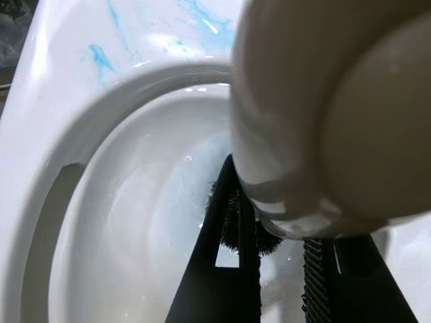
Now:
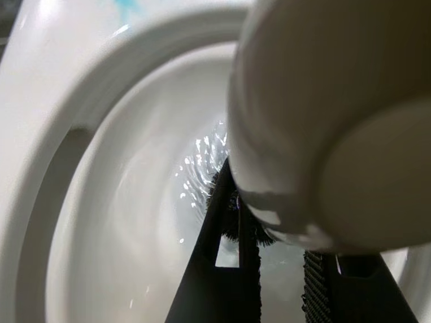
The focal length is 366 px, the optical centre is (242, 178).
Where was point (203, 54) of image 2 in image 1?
[175, 96]
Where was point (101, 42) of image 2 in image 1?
[85, 95]
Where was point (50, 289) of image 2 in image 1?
[52, 303]
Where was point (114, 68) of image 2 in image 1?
[97, 114]
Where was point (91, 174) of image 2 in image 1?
[85, 201]
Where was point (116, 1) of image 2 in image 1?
[94, 62]
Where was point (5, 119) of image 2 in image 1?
[8, 162]
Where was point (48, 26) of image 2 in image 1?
[40, 83]
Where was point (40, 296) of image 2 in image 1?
[43, 309]
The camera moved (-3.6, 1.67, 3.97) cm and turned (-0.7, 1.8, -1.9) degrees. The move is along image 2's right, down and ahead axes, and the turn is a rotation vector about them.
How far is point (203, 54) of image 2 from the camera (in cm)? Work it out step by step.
In image 1: (175, 96)
Lens distortion: small
With the camera's turn undone = (175, 96) rotated by (0.7, -1.8, 1.9) degrees = (166, 88)
Parallax in x = 166 - 203 = -37 px
Pixels from centre = 166 - 242 = -76 px
Depth = (focal length * move right - pixels from centre * move ahead) / parallax = (366 * (-3.6) - (-76) * 3.97) / (-37) = (-1317.6 - (-301.72)) / (-37) = -1015.88 / (-37) = 27.5 cm
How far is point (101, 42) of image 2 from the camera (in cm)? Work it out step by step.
In image 1: (85, 95)
Lens distortion: small
With the camera's turn undone = (85, 95) rotated by (0.7, -1.8, 1.9) degrees = (74, 84)
Parallax in y = 84 - 42 = 42 px
Pixels from centre = 84 - 178 = -94 px
Depth = (focal length * move down - pixels from centre * move ahead) / parallax = (366 * 1.67 - (-94) * 3.97) / 42 = (611.22 - (-373.18)) / 42 = 984.4 / 42 = 23.4 cm
